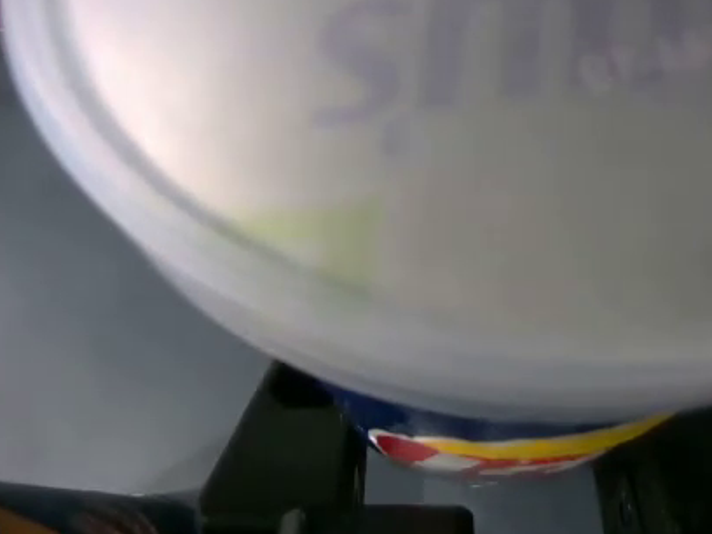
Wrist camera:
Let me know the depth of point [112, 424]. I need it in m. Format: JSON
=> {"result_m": 0.259}
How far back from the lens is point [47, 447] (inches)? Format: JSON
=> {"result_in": 10.2}
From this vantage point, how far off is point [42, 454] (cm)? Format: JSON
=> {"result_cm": 25.7}
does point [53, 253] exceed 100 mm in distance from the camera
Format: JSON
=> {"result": true}
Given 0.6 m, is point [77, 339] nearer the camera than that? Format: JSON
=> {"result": true}
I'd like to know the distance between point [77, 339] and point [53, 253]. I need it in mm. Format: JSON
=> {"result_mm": 53}
